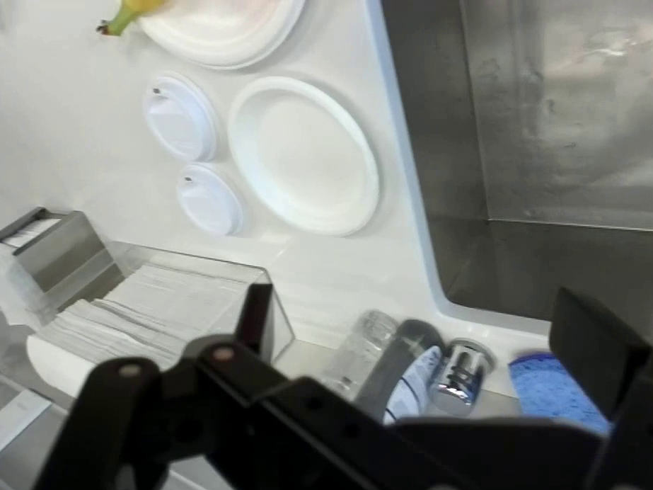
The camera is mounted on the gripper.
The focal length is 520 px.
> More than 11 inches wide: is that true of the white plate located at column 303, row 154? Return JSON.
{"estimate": false}
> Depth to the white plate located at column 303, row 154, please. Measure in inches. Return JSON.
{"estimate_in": 17.7}
